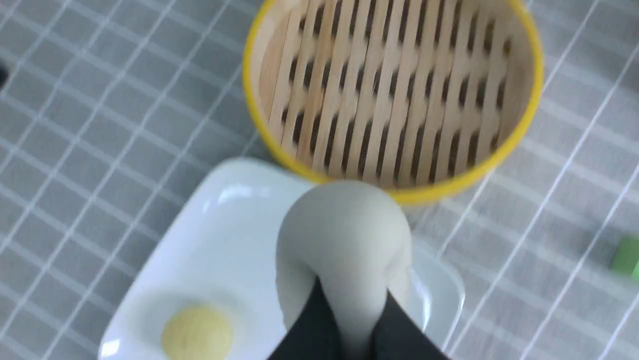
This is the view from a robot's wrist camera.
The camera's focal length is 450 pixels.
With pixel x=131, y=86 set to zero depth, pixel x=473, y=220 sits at -61 millimetres.
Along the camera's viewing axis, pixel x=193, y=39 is 419 millimetres out.
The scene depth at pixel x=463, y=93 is 373 millimetres.
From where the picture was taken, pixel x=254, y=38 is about 364 millimetres away.
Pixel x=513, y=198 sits 356 millimetres from the camera.
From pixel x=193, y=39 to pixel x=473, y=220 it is 294 millimetres.
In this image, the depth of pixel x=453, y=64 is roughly 371 millimetres.
